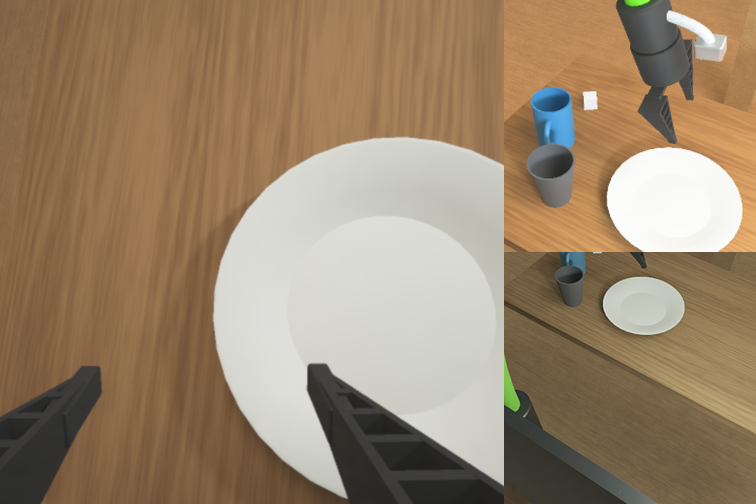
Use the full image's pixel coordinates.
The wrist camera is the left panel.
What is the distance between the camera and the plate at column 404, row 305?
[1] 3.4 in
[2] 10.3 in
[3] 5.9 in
[2]

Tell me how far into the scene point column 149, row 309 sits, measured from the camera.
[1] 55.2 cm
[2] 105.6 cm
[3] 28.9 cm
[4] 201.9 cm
[3]

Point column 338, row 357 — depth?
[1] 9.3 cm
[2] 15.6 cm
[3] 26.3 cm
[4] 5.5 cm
[3]

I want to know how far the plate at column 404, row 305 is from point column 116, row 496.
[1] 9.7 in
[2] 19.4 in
[1]

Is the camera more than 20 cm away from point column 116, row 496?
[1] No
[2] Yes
[2]

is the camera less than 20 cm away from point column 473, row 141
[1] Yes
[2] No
[2]

